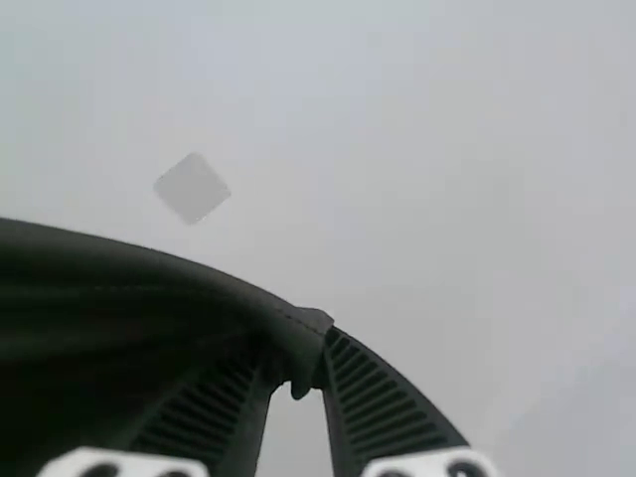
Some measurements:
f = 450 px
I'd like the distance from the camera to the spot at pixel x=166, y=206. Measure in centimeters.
The depth is 43.3 cm.
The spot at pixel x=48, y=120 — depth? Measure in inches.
Its depth is about 16.0 in.
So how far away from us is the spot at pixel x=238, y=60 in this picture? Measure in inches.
Approximately 16.5 in.
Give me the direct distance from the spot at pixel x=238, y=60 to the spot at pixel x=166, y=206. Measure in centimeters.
Roughly 15.4 cm.
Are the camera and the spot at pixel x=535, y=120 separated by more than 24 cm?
Yes.
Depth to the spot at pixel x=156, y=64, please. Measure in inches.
Maybe 16.3 in.
